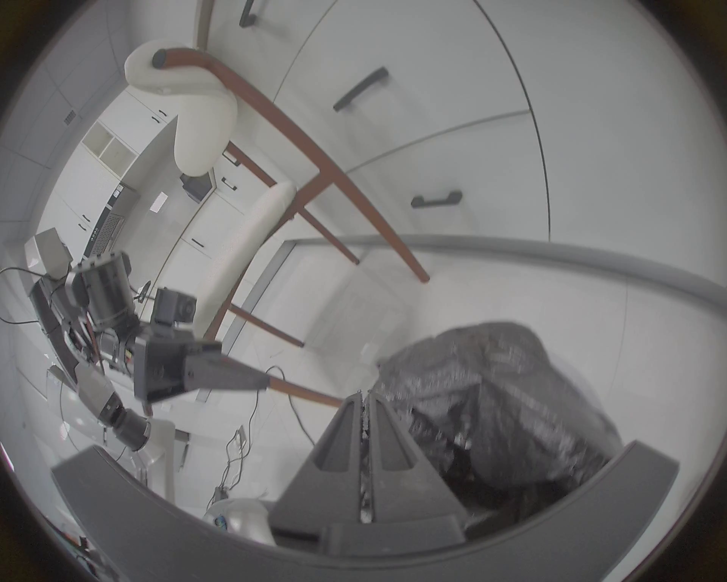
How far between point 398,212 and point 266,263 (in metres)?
1.266

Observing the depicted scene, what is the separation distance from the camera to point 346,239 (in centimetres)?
85.1

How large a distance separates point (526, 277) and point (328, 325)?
2.042 feet

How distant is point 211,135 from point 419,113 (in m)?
0.456

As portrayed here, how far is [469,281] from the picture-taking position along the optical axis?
1.434 ft

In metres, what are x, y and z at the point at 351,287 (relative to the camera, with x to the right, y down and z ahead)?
(-0.039, -0.015, 0.732)

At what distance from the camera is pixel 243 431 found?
2.348 feet

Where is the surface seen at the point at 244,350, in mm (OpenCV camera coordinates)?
(-781, 386, 1153)

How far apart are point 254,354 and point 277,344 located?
252 mm

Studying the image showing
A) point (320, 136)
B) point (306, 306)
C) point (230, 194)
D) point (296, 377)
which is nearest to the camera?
point (320, 136)

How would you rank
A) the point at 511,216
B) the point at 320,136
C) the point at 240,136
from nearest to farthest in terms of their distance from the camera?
1. the point at 511,216
2. the point at 320,136
3. the point at 240,136

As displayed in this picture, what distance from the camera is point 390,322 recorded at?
0.532 meters

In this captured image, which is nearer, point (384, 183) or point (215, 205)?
point (384, 183)

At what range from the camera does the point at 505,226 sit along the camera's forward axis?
28.5cm

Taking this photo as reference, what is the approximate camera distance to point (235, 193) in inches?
37.77

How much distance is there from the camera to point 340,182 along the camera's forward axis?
0.321 metres

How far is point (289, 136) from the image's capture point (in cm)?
25.1

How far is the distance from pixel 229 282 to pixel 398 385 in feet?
0.784

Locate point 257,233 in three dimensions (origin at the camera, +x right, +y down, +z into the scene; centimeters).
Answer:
(-14.2, -7.9, 24.1)

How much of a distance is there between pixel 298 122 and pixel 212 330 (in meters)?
0.418

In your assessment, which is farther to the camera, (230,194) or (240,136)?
(230,194)

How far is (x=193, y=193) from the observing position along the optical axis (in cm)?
111.6

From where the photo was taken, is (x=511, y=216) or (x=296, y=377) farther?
(x=296, y=377)
